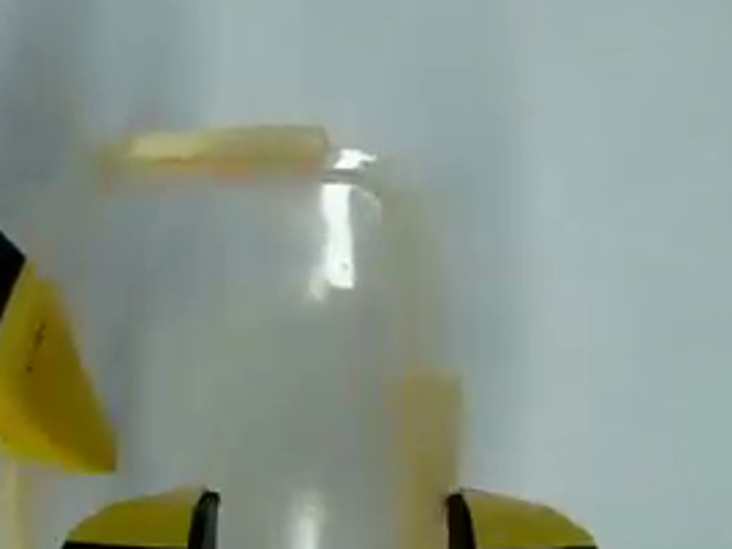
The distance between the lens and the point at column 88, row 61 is 21.1 centimetres.
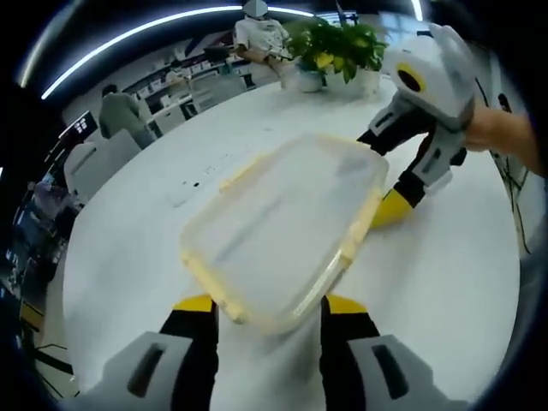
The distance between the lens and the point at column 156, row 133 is 203.5 centimetres.
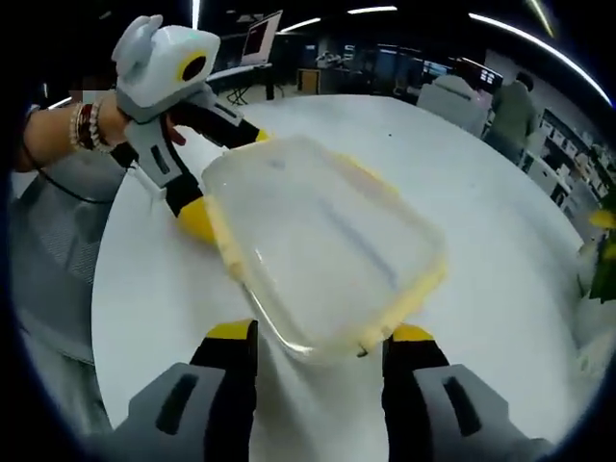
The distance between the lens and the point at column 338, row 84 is 400.9 centimetres.
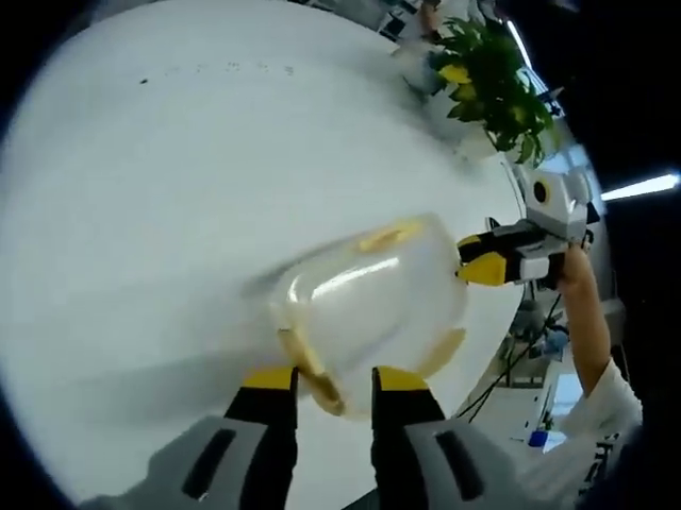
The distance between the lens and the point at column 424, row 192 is 32.3 centimetres.
